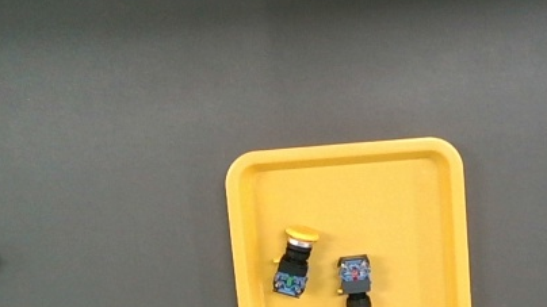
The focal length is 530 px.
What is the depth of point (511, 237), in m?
0.612
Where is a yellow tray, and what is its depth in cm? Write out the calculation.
Pixel: (385, 199)
Opposite edges: (237, 295), (469, 278)
Span in the image = sqrt((469 - 237)**2 + (295 - 278)**2) = 233 px
True span ~ 26.5 cm
Distance = focal length * true span / span in the image = 530 * 26.5 / 233 = 60.3 cm
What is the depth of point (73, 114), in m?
0.620
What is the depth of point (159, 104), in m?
0.615
